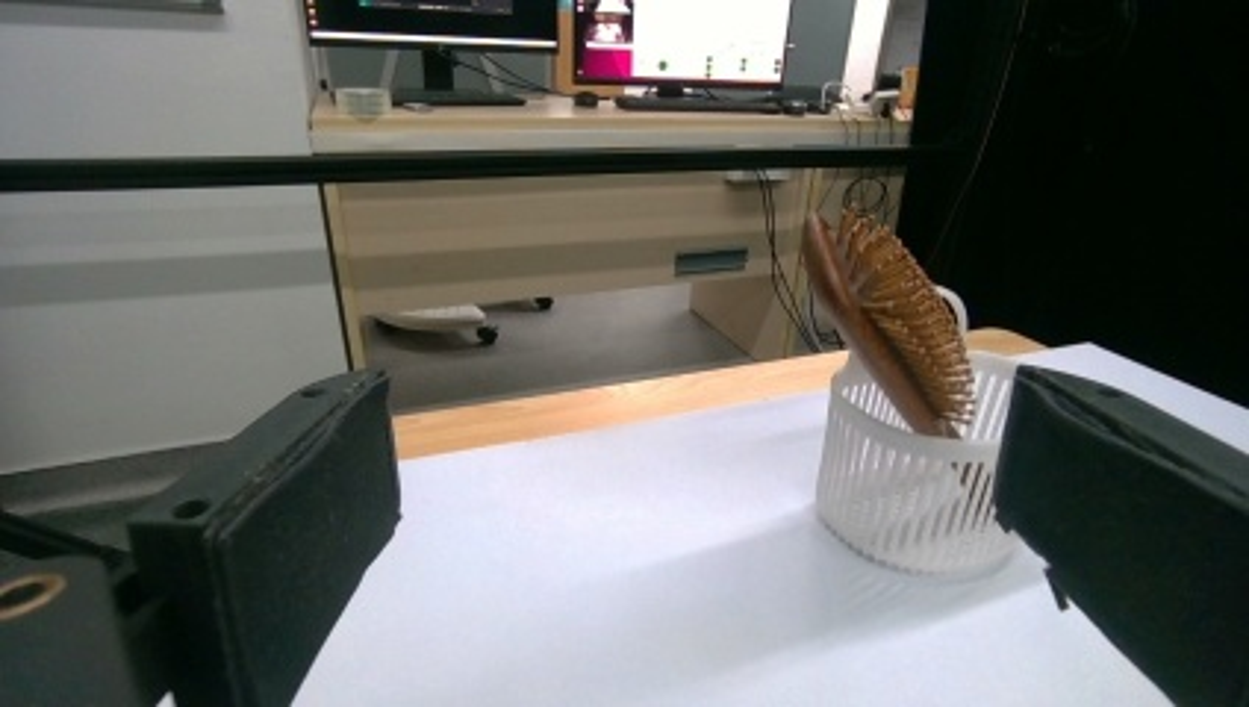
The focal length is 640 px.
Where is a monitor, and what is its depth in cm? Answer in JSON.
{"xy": [664, 45], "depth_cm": 171.6}
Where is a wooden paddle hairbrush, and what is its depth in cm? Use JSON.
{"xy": [891, 316], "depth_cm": 28.0}
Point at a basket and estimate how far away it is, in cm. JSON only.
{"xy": [902, 493], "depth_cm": 33.5}
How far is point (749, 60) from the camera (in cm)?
179.4
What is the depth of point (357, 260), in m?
1.377
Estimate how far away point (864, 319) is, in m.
0.277
